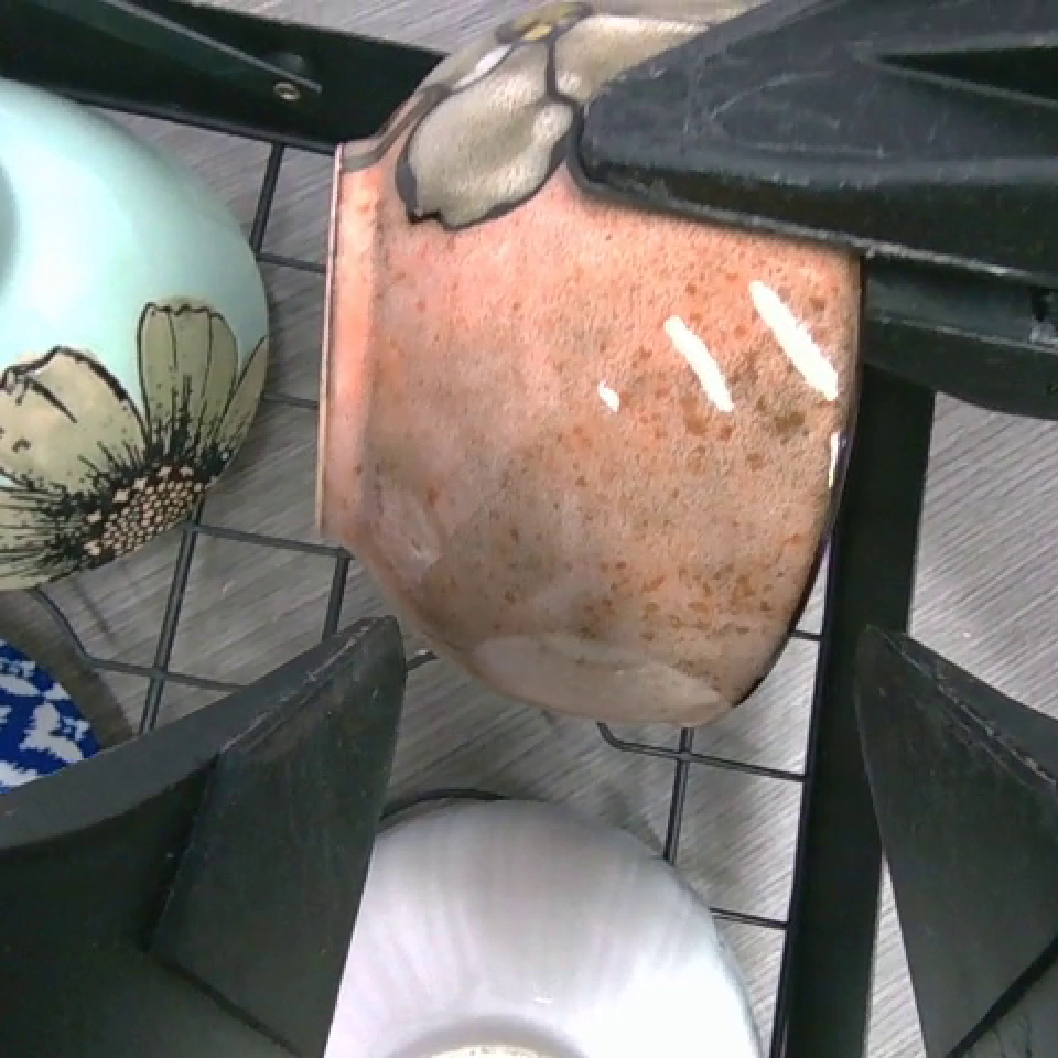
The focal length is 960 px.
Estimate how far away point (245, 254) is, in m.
0.23
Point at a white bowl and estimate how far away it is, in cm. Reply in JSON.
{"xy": [536, 937], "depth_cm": 17.9}
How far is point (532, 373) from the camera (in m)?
0.12
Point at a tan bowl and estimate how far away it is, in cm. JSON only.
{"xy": [591, 439], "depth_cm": 11.8}
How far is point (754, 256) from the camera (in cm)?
11.6
